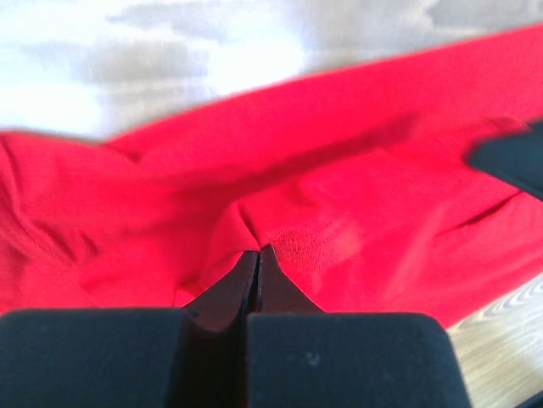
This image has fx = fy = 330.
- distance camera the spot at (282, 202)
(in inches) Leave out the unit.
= 6.4
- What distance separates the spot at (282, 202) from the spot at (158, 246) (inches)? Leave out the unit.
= 2.9
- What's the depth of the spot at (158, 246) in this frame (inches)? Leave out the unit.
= 7.2
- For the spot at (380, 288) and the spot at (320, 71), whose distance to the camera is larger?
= spot at (380, 288)
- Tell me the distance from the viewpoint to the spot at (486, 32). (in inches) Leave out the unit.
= 9.2
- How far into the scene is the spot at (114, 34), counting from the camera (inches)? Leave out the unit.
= 5.9
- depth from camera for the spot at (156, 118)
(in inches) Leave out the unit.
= 6.6
